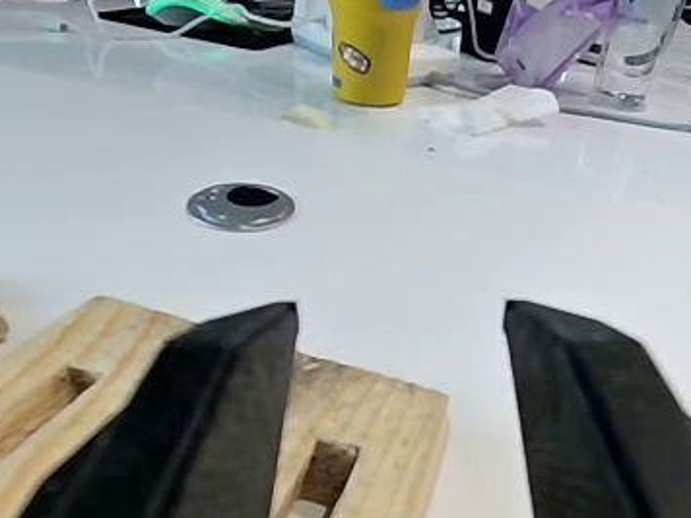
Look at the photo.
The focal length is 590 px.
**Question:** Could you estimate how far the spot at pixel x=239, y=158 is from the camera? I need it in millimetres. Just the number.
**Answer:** 406

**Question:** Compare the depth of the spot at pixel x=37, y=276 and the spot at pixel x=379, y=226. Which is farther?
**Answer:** spot at pixel x=379, y=226

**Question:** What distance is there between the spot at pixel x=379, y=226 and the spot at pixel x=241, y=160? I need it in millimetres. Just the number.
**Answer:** 122

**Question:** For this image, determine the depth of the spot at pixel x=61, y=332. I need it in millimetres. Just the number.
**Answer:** 198

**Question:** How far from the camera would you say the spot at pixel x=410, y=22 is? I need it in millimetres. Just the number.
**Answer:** 518

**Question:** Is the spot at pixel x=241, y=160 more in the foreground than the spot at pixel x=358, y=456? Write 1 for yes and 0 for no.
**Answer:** 0

